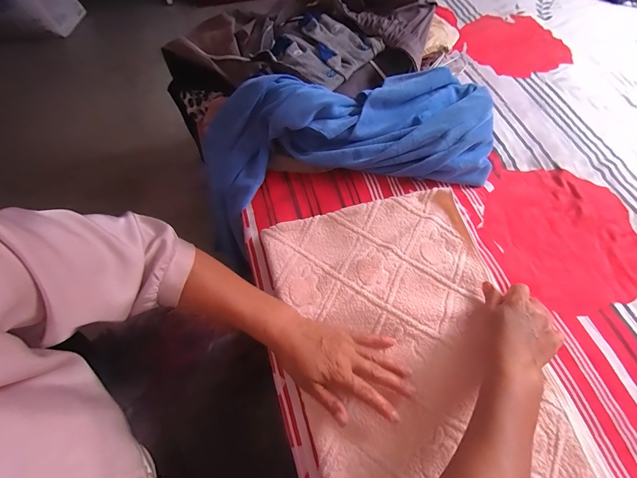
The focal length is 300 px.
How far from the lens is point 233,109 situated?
560 mm

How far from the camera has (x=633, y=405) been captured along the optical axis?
14.82 inches

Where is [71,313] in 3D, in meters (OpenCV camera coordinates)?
(-0.214, 0.065, 0.256)

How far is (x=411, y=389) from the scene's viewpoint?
363 mm

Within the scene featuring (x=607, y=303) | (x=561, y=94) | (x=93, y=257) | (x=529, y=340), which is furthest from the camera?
(x=561, y=94)

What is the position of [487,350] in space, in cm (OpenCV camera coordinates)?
(20.1, 13.3, 35.2)

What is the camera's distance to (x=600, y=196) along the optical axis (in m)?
0.528

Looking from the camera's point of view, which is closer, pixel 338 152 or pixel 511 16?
pixel 338 152

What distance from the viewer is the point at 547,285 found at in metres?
0.451

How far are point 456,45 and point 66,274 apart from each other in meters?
0.877

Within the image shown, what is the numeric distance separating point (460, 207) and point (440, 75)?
0.233 m

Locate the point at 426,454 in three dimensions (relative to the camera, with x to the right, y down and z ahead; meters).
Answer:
(0.127, 0.252, 0.347)

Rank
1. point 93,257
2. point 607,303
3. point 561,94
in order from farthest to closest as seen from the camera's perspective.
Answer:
point 561,94 → point 607,303 → point 93,257

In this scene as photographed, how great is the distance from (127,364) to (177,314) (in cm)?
8.6

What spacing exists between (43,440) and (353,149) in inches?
19.30

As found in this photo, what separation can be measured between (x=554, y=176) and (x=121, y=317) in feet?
2.340

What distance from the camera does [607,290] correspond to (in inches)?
17.70

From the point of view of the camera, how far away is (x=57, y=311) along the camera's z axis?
246mm

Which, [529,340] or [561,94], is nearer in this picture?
[529,340]

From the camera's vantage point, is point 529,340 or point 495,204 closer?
point 529,340

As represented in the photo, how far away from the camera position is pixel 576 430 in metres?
0.352

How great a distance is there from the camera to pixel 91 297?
0.267 meters

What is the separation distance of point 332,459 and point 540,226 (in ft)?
1.573
